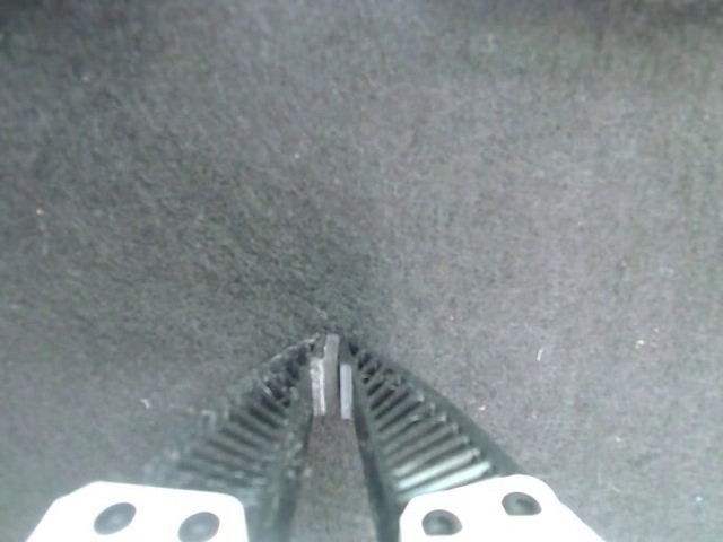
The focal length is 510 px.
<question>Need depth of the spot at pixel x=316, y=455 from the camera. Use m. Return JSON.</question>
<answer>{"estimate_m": 0.150}</answer>
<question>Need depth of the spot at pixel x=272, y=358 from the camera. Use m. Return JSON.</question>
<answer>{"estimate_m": 0.135}</answer>
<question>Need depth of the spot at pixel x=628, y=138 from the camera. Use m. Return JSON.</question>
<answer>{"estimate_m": 0.114}</answer>
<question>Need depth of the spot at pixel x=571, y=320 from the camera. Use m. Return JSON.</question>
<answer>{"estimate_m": 0.124}</answer>
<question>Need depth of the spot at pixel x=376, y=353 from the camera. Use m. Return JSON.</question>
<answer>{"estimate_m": 0.136}</answer>
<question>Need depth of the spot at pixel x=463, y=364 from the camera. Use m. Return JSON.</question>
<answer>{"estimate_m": 0.126}</answer>
